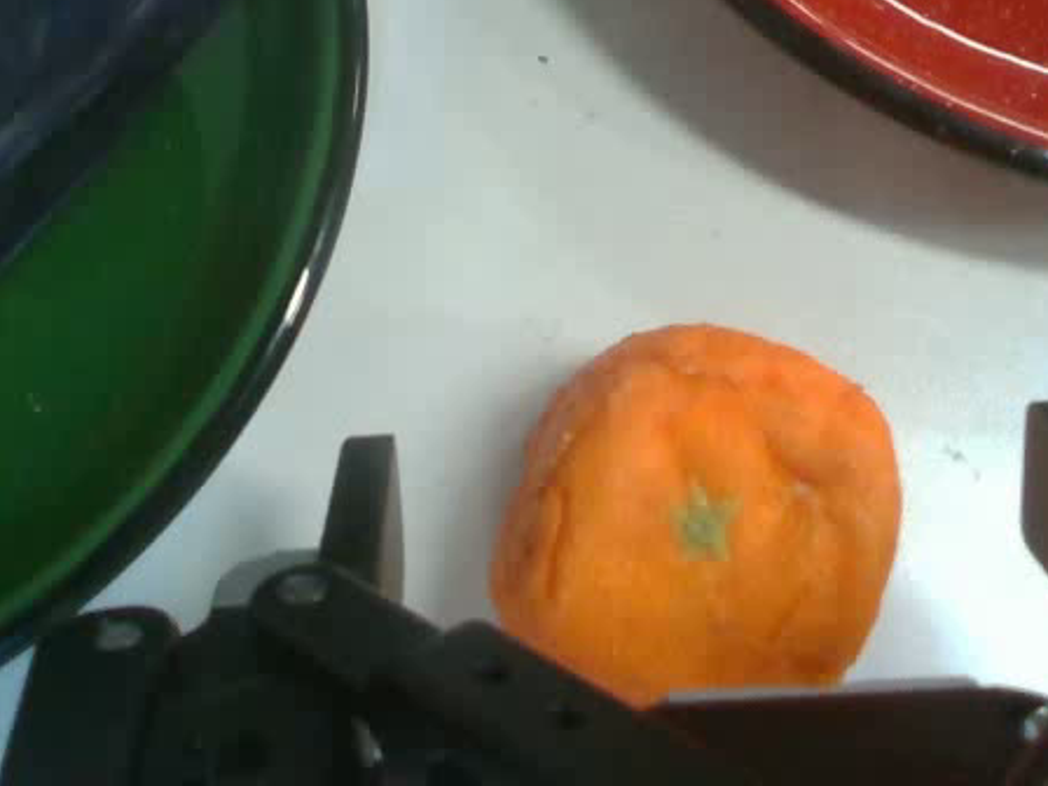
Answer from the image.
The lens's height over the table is 23.7 cm.
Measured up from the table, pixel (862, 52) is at 3.4 cm.
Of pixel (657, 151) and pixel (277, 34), pixel (657, 151) is lower.
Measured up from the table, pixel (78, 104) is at 4.9 cm.
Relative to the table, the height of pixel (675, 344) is 4.4 cm.
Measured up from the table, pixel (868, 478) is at 4.6 cm.
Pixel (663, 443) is 4.7 cm above the table.
